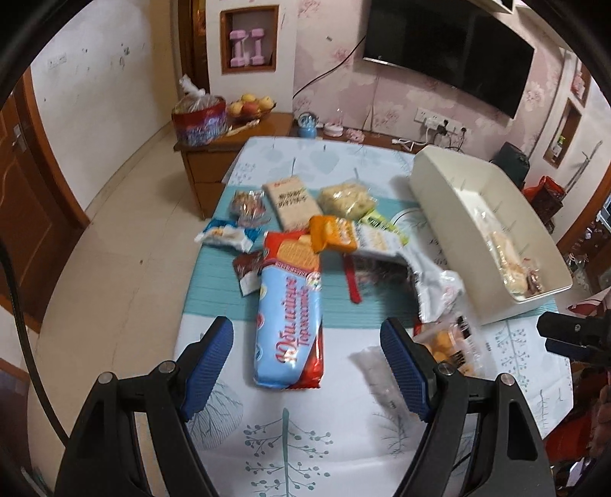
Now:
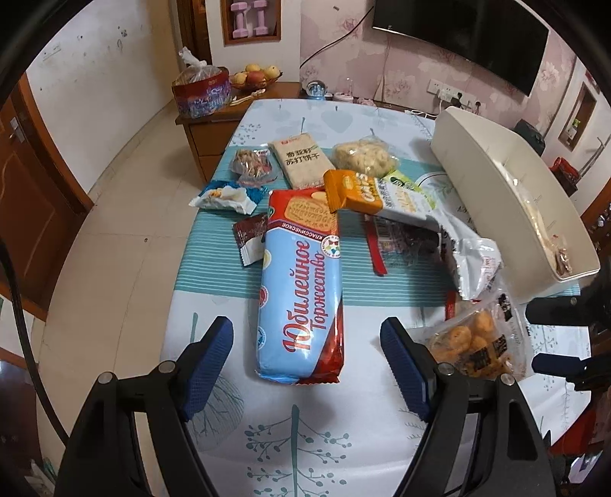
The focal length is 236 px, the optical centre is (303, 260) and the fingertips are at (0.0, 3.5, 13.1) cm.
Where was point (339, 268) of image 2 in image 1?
[320, 298]
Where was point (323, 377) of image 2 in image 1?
[307, 383]
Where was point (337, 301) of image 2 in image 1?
[318, 324]
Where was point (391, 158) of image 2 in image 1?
[370, 199]
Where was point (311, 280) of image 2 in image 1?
[297, 307]
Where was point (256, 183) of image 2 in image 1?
[252, 223]
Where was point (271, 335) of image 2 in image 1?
[266, 350]
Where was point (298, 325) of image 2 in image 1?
[287, 343]
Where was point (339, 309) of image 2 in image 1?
[319, 330]
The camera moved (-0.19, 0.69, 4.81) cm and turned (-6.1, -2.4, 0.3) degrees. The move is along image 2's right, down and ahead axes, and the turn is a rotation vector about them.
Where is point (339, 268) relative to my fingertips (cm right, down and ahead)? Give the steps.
In image 1: (320, 298)
Lens distortion: small
Without the rotation = (320, 298) rotated by (6.1, 2.4, -0.3) degrees = (330, 273)
Parallax in x = 330 - 339 = -9 px, too small to triangulate
Estimated depth ~ 17.6 cm
Right of the camera = (x - centre x) * depth / focal length = (339 - 303) * 17.6 / 236 = 2.7 cm
Down from the camera = (y - centre y) * depth / focal length = (268 - 260) * 17.6 / 236 = 0.6 cm
From the fingertips = (right, down, depth) - fingertips = (2.7, 0.6, 17.6) - (0.0, 3.5, 13.1) = (2.7, -2.9, 4.5) cm
Would closing now pinch that exact spot? no
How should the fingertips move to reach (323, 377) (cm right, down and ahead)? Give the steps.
In image 1: (307, 383)
Lens distortion: too large to triangulate
Estimated depth ~ 14.6 cm
Right of the camera ~ 1.3 cm
Down from the camera ~ 8.0 cm
From the fingertips = (right, down, depth) - fingertips = (1.3, 8.0, 14.6) - (0.0, 3.5, 13.1) = (1.3, 4.5, 1.5) cm
Would closing now pinch that exact spot? no
